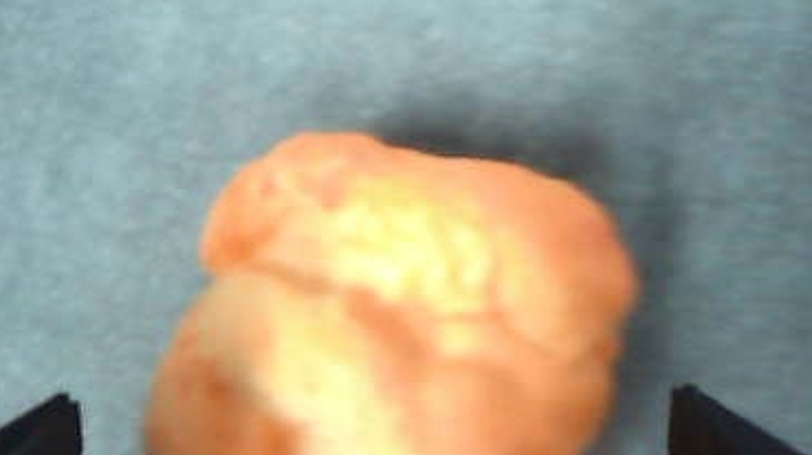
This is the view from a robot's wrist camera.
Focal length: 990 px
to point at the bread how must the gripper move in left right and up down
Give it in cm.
0.0 to the right and 1.0 up
